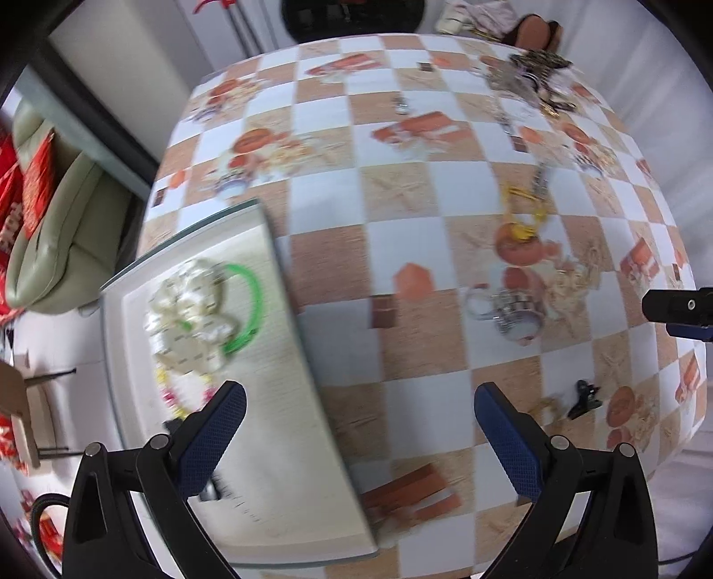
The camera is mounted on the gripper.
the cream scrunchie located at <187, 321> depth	175 mm
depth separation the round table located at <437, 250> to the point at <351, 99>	47 mm
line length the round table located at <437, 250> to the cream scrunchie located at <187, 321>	204 mm
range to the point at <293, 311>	214 mm
